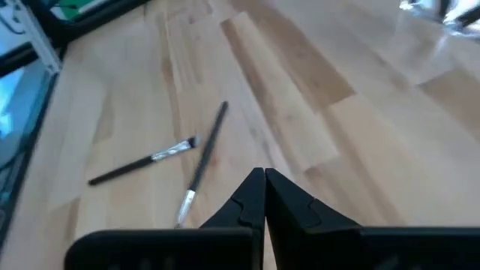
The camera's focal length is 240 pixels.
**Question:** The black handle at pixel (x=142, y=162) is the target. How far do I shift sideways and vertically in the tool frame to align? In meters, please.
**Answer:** Go 0.119m left and 0.062m down.

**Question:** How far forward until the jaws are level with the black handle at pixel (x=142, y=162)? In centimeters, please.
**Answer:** Something like 13.7cm.

